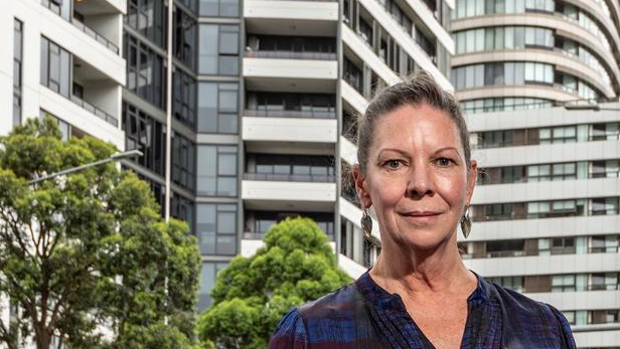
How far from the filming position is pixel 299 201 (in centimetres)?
7938

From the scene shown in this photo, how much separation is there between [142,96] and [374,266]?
71.6m

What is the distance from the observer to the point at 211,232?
258ft

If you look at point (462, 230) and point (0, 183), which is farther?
point (0, 183)

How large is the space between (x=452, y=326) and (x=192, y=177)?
7605cm

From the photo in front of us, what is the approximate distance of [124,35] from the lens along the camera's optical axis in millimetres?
71896

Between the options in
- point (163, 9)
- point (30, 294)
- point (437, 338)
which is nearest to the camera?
point (437, 338)

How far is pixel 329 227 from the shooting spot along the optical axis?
79.4 m

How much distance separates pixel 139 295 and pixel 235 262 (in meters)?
8.07

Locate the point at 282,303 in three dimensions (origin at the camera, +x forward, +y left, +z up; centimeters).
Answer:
(4411, 68, -316)

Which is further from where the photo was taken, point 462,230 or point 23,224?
point 23,224

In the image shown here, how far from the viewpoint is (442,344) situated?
3.38 meters

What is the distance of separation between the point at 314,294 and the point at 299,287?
0.45 metres

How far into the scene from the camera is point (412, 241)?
3393 mm

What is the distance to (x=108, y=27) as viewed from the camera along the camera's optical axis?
6877 centimetres

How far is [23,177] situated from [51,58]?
22.0 meters

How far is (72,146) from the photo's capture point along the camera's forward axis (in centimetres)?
3993

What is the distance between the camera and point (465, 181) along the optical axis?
3.48m

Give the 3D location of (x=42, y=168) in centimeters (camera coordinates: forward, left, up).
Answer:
(3939, 586, 13)

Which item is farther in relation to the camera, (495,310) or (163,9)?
(163,9)

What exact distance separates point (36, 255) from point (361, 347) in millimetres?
35635

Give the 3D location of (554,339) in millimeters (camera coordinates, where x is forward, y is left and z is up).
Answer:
(3529, -480, -324)

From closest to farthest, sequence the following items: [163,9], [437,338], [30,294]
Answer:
[437,338] → [30,294] → [163,9]
